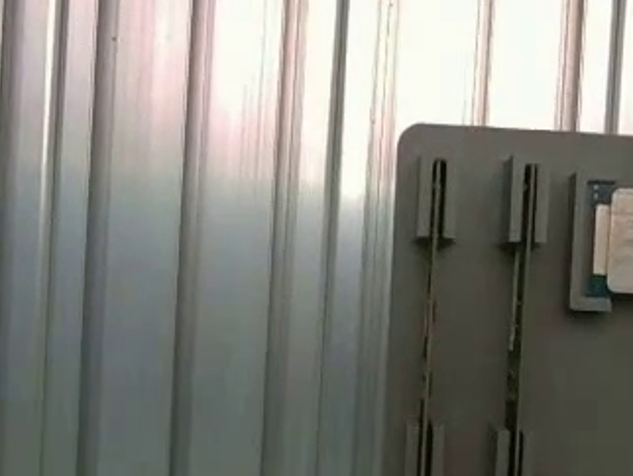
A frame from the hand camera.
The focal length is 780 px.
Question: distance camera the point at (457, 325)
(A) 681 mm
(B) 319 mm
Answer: (B)

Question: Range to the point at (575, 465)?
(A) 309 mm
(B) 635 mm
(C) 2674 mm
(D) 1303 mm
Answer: (A)

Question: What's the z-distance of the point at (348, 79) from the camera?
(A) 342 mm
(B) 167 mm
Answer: (A)

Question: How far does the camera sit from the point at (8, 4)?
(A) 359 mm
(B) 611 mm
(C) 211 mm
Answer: (A)

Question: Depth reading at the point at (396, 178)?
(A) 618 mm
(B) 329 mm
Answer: (B)

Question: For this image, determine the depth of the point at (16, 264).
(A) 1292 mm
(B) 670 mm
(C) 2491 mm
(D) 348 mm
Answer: (D)

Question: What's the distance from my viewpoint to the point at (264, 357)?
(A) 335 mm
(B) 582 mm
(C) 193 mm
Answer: (A)

